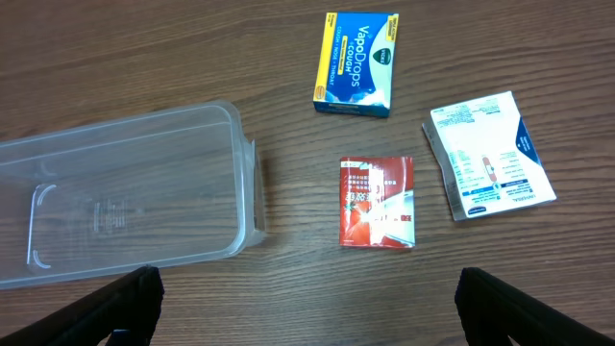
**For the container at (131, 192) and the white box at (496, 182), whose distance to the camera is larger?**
Checking the container at (131, 192) against the white box at (496, 182), the farther from the camera turns out to be the container.

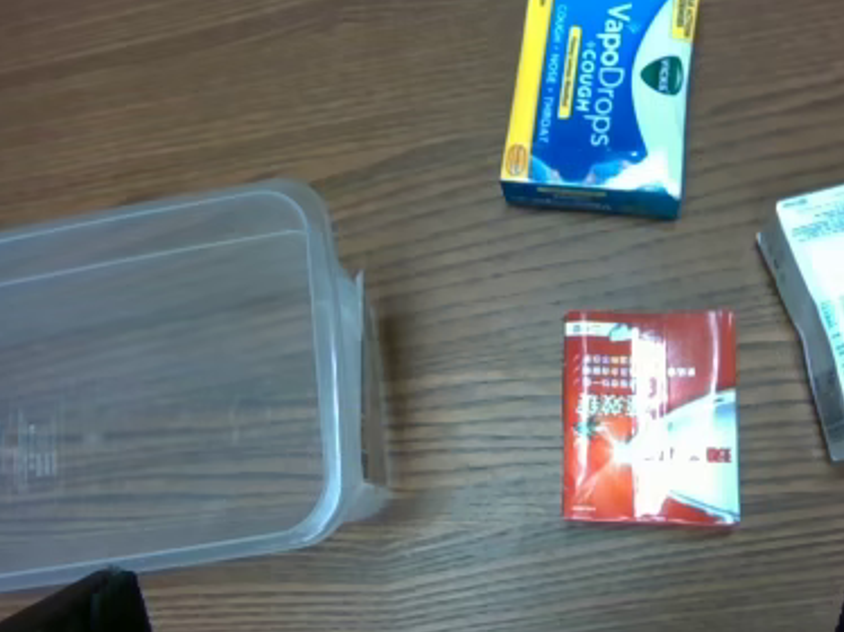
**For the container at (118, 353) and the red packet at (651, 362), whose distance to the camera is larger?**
Checking the container at (118, 353) against the red packet at (651, 362), the farther from the camera turns out to be the container.

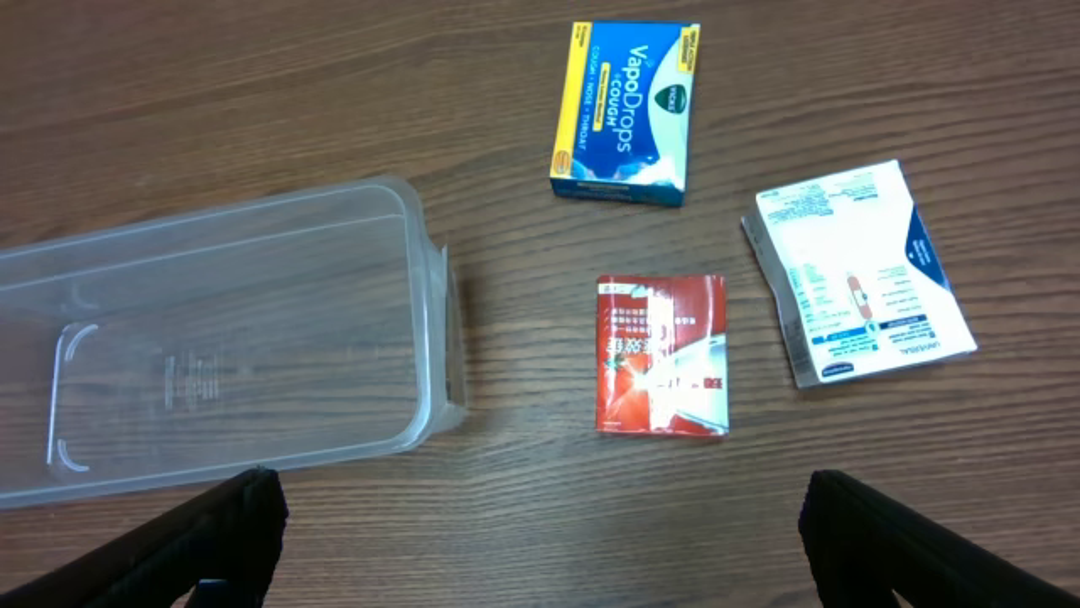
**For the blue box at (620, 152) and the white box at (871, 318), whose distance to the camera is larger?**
Checking the blue box at (620, 152) against the white box at (871, 318), the farther from the camera turns out to be the blue box.

